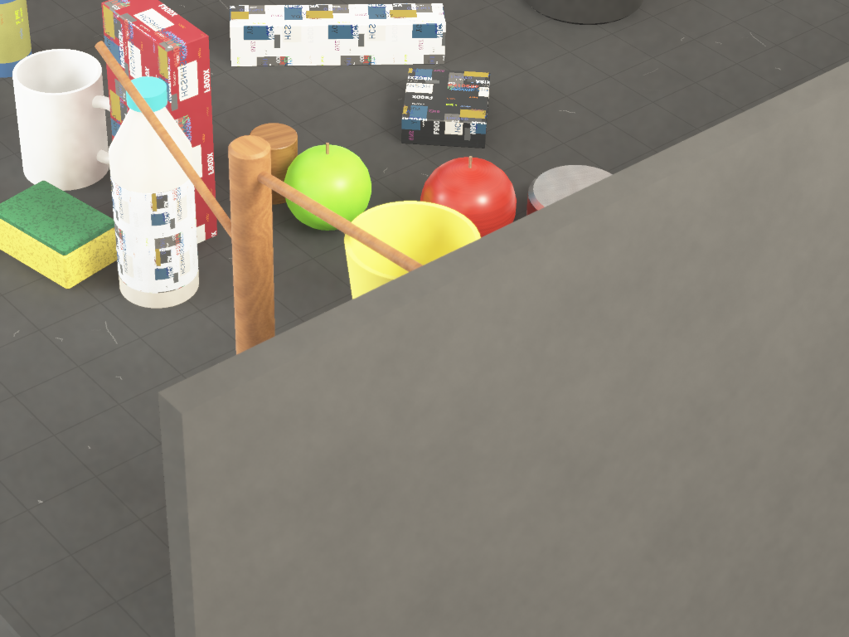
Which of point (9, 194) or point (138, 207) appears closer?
point (138, 207)

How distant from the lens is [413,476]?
43.44 inches

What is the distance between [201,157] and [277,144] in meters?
0.086

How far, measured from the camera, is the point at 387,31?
6.112 ft

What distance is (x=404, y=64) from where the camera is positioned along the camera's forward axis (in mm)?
1886

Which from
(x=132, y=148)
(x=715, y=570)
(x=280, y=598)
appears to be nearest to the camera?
(x=280, y=598)

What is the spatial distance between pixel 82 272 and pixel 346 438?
0.614m

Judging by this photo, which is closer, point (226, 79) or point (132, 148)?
point (132, 148)

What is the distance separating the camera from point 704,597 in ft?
4.630

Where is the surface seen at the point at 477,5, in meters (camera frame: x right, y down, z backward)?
(0.051, -0.306, -1.978)

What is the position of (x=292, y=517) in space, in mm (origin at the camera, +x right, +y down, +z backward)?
(-69, 103, -1050)

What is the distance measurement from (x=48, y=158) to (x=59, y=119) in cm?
4.1

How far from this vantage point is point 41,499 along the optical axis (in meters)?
1.415

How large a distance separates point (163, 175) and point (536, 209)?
32.0 cm

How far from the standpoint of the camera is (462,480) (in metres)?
1.137

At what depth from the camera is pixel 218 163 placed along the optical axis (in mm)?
1750

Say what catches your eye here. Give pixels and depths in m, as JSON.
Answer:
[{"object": "bottle", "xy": [152, 206], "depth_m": 1.528}, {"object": "sponge", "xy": [56, 234], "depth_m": 1.595}]

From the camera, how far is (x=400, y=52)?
73.94 inches
